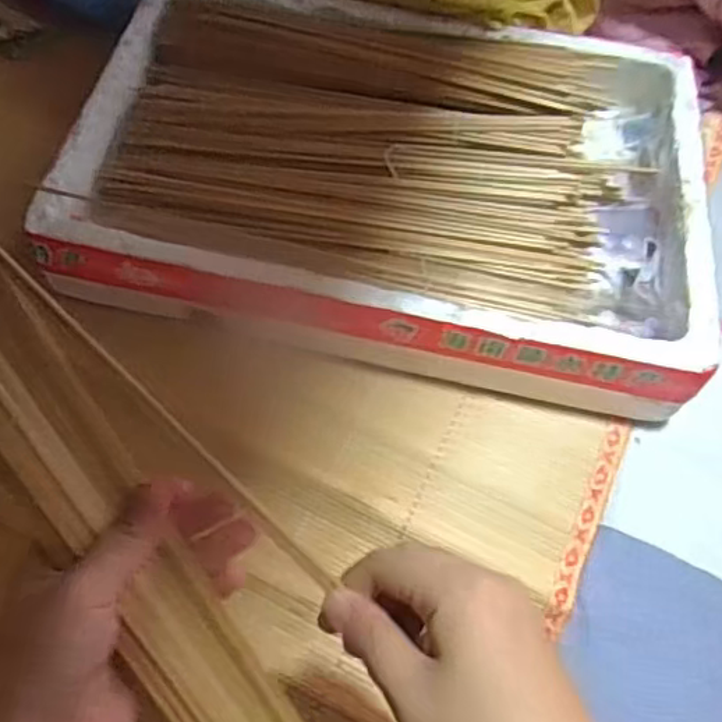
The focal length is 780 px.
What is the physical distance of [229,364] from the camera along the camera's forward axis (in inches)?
20.87

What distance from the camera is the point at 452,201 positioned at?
0.610 meters

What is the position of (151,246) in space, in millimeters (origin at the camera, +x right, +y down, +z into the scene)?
(-144, -79, 525)

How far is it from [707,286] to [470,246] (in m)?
0.163

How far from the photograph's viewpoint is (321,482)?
52.3 centimetres

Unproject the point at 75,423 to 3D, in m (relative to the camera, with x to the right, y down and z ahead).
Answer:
(-0.125, 0.027, 0.332)

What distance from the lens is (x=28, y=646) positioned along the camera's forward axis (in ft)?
0.952

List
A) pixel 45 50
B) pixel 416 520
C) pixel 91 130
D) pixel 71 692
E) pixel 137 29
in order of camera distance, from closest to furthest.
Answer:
pixel 71 692 → pixel 416 520 → pixel 91 130 → pixel 137 29 → pixel 45 50

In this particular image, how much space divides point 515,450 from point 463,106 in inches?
11.16

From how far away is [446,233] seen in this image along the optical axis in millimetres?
601

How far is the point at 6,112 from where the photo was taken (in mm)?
679

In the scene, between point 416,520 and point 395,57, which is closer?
point 416,520

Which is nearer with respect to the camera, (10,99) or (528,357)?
(528,357)

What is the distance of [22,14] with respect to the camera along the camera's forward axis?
74.4 cm

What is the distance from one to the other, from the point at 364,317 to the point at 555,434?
0.162 metres

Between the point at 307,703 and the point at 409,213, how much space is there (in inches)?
13.69

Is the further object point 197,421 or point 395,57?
point 395,57

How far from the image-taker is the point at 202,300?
0.529 meters

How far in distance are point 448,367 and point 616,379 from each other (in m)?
0.112

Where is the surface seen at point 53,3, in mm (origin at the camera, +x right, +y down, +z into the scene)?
(-308, -359, 755)

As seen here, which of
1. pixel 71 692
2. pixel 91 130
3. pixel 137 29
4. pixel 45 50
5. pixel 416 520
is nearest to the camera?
pixel 71 692

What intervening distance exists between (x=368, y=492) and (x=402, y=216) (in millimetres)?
211

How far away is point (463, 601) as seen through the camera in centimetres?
29.8
